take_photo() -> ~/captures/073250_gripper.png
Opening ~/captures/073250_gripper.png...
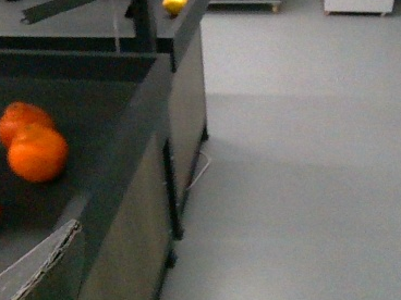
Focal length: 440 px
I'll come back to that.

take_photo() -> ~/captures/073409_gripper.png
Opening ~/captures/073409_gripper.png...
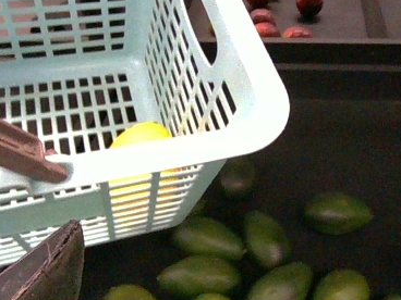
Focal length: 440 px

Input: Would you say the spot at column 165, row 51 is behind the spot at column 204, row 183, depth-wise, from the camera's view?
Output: Yes
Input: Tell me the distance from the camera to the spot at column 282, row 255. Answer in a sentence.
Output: The photo places the spot at column 282, row 255 at a depth of 48.3 centimetres.
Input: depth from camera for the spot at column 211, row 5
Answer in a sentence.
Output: From the viewpoint of this photo, the spot at column 211, row 5 is 28.9 centimetres away.
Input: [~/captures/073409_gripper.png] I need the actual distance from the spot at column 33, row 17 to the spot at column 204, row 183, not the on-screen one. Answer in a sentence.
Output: The distance separating the spot at column 33, row 17 and the spot at column 204, row 183 is roughly 25.3 centimetres.
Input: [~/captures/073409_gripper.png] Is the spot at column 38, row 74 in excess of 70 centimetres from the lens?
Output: No
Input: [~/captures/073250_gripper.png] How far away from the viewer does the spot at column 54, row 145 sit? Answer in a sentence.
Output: Seen from the camera, the spot at column 54, row 145 lies at a depth of 74.5 centimetres.
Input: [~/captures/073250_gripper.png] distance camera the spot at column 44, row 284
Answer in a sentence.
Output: The spot at column 44, row 284 sits 8.3 centimetres from the camera.
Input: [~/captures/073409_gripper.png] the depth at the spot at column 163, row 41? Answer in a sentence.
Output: Relative to the camera, the spot at column 163, row 41 sits at a depth of 38.7 centimetres.
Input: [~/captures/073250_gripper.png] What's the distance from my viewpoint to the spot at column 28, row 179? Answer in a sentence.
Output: The distance from the camera to the spot at column 28, row 179 comes out to 73.3 centimetres.
